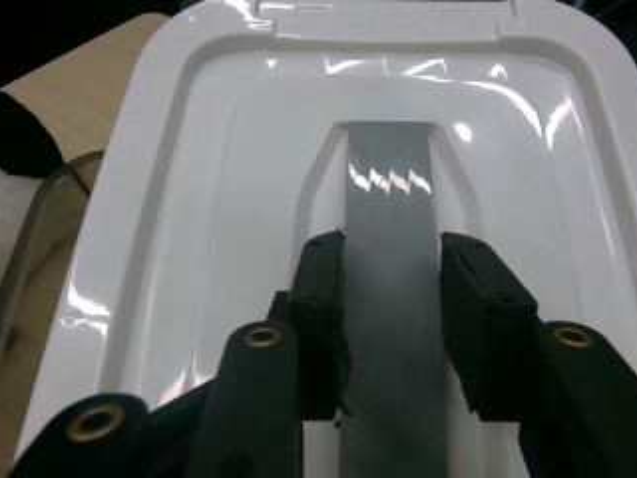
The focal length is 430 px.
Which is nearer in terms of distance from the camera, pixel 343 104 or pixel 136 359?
pixel 136 359

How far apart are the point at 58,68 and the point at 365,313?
611mm

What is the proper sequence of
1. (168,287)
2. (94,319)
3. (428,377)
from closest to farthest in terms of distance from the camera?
1. (428,377)
2. (94,319)
3. (168,287)

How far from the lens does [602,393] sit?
5.7 centimetres

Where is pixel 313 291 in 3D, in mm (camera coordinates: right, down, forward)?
(-1, 10, 82)

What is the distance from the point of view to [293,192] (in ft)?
0.55

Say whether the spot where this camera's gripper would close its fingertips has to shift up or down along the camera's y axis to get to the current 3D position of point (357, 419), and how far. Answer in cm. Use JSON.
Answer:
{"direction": "down", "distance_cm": 3.2}

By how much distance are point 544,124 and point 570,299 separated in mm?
80

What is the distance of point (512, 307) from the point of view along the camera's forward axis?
75 mm

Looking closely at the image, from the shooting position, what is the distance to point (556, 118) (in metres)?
0.17

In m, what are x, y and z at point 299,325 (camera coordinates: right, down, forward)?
(-0.003, 0.016, 0.078)

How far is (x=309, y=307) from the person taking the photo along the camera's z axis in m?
0.08

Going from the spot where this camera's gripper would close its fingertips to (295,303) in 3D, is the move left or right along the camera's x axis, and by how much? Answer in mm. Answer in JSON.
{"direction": "left", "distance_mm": 22}

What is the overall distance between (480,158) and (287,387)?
139 mm

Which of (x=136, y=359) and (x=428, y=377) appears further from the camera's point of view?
(x=136, y=359)

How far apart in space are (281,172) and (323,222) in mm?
29

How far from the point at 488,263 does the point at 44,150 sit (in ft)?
1.22

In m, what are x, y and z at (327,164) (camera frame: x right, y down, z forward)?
(0.004, -0.030, 0.172)

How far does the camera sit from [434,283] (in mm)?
120

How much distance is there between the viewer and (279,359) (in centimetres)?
6.7

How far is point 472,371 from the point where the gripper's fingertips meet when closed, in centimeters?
3.6

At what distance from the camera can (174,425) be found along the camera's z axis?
0.07 metres

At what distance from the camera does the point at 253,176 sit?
17.4cm

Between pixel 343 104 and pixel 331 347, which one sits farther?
pixel 343 104

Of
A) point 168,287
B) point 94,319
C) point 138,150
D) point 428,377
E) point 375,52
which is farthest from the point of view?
point 375,52

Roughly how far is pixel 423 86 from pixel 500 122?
0.04 m

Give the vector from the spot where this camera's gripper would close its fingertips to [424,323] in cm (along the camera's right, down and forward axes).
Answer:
(1.0, 1.4, 0.1)
